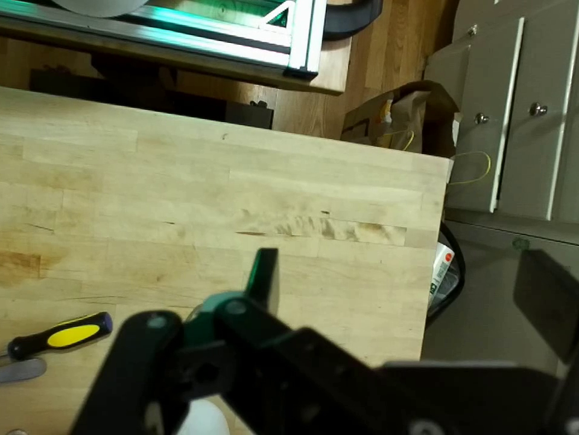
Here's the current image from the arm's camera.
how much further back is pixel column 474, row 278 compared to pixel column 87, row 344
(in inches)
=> 23.8
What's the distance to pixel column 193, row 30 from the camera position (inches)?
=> 19.9
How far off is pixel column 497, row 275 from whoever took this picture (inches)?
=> 39.6
